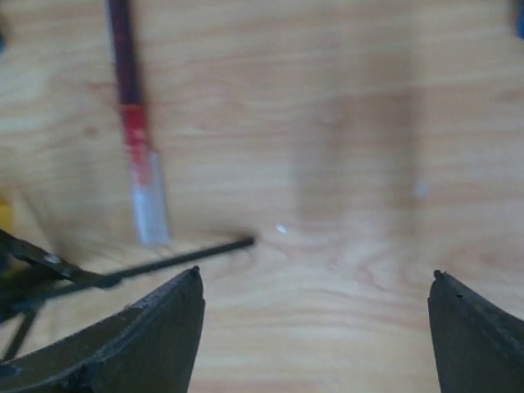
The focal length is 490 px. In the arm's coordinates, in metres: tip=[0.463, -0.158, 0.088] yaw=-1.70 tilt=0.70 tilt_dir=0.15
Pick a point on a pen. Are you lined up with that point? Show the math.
Pen: at (145, 157)
Where the gripper would land if it went straight down: (353, 229)
Error right in the picture ~ -0.097 m
Error up in the picture ~ 0.030 m
Picture right, in the arm's axes = (cos(yaw), sin(yaw)) = (cos(-1.70), sin(-1.70)) = (-0.129, -0.992)
Picture up, in the arm's axes = (-sin(yaw), cos(yaw)) = (0.992, -0.129)
Move = error right * picture right + error up * picture up = -0.097 * (-0.129, -0.992) + 0.030 * (0.992, -0.129) = (0.042, 0.092) m
New position = tip + move = (0.463, -0.158) + (0.042, 0.092) = (0.505, -0.066) m
Distance to move = sqrt(0.042**2 + 0.092**2) = 0.101 m
Lined up (within 0.02 m)? 0.101 >= 0.02, so no
